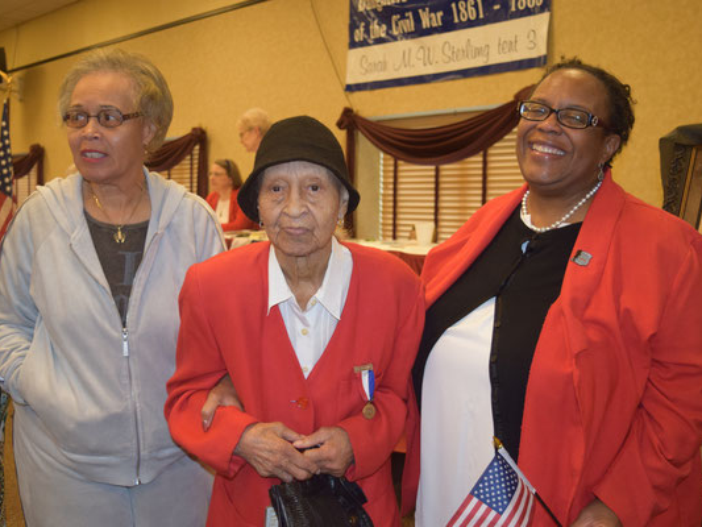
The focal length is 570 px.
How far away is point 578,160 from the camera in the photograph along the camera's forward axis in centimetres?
157

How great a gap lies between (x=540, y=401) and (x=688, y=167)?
2.10 m

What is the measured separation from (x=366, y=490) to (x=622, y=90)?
1.29 m

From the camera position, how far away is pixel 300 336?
142cm

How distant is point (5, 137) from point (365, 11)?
430cm

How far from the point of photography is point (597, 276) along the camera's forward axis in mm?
1423

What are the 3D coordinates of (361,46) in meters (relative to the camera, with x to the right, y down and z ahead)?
(0.11, -2.40, 6.26)

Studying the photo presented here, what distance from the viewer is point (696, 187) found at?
2.90m

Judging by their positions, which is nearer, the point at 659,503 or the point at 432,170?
the point at 659,503

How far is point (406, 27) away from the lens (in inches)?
229

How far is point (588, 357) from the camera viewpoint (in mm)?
1362

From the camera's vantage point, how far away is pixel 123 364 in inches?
60.8

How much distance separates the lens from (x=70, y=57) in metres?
10.4

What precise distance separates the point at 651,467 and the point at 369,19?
226 inches

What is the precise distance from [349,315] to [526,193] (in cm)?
77

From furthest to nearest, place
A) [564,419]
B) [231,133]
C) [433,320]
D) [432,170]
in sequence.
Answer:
[231,133]
[432,170]
[433,320]
[564,419]

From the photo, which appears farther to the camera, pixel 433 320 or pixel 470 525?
pixel 433 320

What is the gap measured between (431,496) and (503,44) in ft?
15.0

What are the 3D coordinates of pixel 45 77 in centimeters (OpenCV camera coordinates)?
(-607, -370, 1106)

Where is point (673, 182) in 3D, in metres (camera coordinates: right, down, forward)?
(1.65, -0.41, 2.94)

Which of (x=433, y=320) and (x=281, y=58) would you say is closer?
(x=433, y=320)

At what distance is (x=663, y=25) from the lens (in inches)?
173

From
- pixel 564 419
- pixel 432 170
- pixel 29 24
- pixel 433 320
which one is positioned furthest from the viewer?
pixel 29 24
